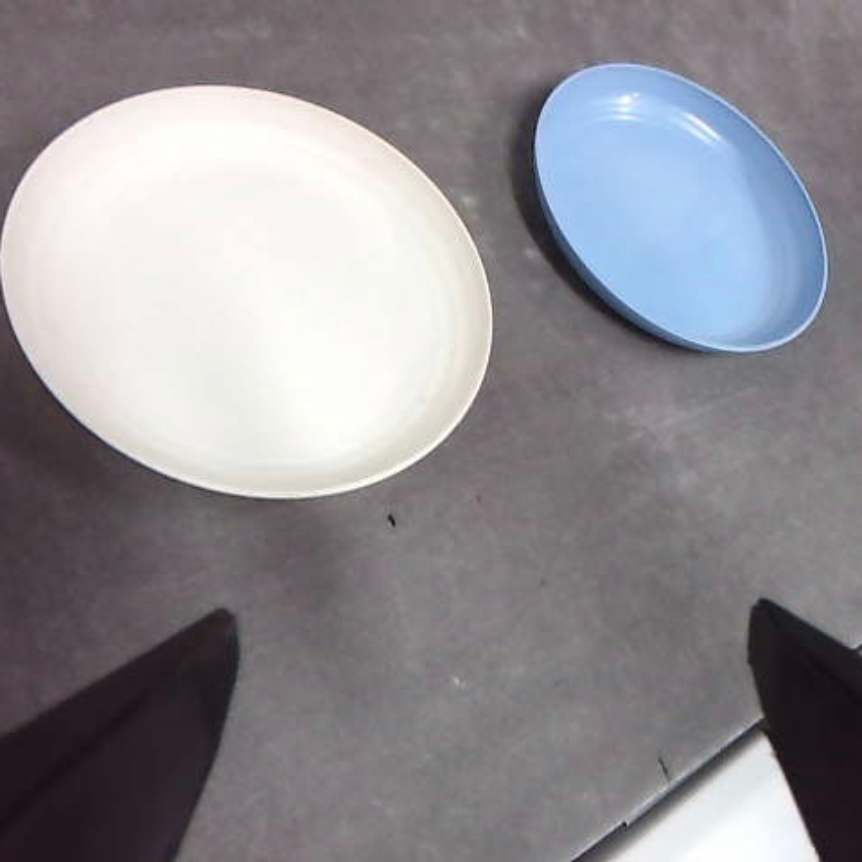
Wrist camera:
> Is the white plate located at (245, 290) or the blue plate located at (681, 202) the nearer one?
the white plate
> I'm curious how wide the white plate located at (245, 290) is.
20.2 centimeters
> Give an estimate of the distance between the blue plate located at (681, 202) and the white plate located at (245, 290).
27.9 centimeters
